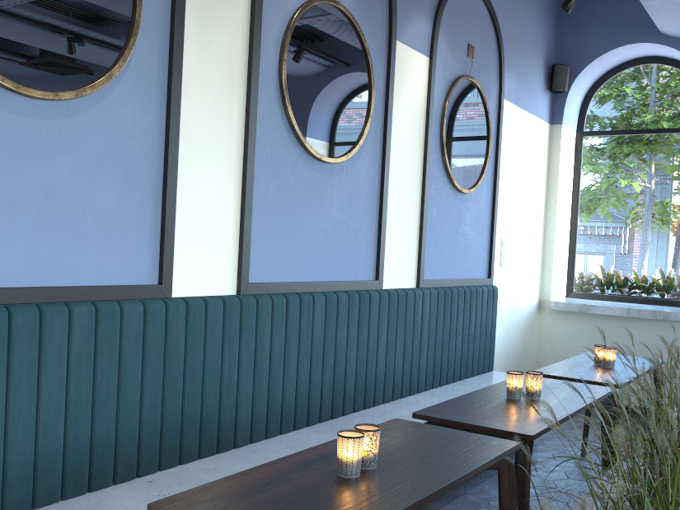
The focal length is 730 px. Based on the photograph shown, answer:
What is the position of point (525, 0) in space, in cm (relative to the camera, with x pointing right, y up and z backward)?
(159, 219, -627)

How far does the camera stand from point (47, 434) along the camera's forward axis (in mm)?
2521

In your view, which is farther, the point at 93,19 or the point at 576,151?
the point at 576,151

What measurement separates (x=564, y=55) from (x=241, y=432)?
17.1 ft

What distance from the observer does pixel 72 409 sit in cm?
260

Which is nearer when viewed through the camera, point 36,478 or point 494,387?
point 36,478

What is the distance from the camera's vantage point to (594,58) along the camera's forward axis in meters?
6.80

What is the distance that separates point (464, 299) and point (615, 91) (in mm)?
3204

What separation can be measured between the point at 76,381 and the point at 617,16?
236 inches

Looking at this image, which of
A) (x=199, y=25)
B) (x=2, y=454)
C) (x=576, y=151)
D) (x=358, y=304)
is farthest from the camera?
(x=576, y=151)

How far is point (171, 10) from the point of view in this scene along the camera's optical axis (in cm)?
299

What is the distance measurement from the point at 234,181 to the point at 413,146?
5.68 ft

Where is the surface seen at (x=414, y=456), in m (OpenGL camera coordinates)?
(0.23, -0.63, -2.28)

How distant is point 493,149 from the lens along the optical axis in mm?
5855

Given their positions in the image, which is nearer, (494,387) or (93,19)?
(93,19)

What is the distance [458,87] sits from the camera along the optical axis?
17.2 feet

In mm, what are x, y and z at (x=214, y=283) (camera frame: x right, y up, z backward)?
(-558, -125, -3276)

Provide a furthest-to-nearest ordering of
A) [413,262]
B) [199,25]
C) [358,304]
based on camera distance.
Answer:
[413,262] → [358,304] → [199,25]

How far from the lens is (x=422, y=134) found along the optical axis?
484cm

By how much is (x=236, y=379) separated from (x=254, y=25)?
1616mm

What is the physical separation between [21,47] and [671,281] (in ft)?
20.2

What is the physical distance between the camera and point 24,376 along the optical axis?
2.44 m

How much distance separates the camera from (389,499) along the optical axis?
1875mm
